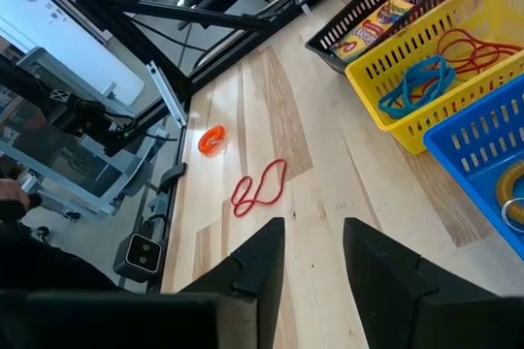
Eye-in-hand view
Which side of the photo is the blue basket at (505, 130) not on, left or right?
Answer:
left
If the blue basket at (505, 130) were nudged away from the picture's centre line, which way would it travel, left or right?
Answer:
right
